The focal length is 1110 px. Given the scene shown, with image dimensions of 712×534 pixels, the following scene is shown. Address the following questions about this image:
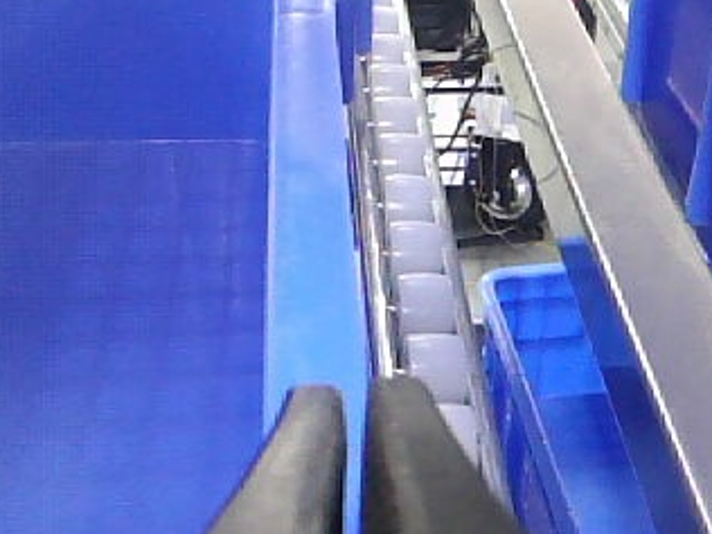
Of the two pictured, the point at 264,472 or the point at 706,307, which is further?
the point at 706,307

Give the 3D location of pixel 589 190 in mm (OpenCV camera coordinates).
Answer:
(87, -28, 412)

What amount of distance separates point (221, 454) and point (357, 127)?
24.6cm

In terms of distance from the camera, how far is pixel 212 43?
47.9 centimetres

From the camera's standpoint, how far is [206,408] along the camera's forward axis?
38.4 centimetres

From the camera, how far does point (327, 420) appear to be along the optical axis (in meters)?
0.106

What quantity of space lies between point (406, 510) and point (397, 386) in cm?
2.7

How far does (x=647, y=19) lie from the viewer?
0.515 meters

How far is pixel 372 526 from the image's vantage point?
106mm

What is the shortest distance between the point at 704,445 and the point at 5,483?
21.0 centimetres

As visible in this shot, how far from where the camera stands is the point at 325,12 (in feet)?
0.910

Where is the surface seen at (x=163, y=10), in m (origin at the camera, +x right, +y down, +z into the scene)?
(-0.082, -0.109, 0.466)

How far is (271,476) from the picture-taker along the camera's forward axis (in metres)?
0.095

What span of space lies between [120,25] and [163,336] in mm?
144

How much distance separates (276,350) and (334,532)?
0.083m

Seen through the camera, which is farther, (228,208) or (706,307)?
(228,208)

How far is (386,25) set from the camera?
2.170 ft

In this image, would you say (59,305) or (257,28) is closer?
(59,305)

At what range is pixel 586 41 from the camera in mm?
504

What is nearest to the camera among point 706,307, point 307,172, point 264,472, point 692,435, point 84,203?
point 264,472

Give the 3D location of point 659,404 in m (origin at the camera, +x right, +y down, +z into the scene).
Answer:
(0.088, 0.040, 0.328)

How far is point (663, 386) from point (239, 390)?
144mm

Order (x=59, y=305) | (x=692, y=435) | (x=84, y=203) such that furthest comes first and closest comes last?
(x=84, y=203) > (x=59, y=305) > (x=692, y=435)
